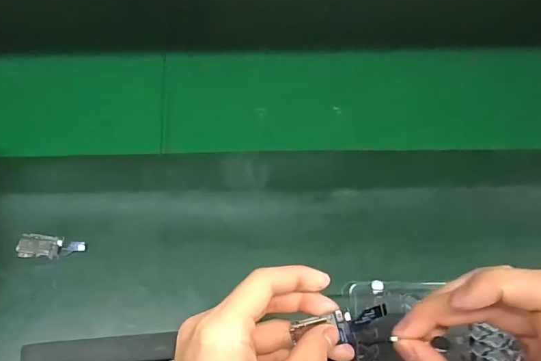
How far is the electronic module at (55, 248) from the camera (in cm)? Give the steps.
Opposite edges: (16, 246), (86, 249)
Real size ≈ 6.4 cm
Size in pixels = √((86 - 16)² + (249 - 246)²) = 70 px
Focal length ≈ 430 px
Distance from the camera = focal length · real size / size in pixels = 430 · 6.4 / 70 = 39.3 cm
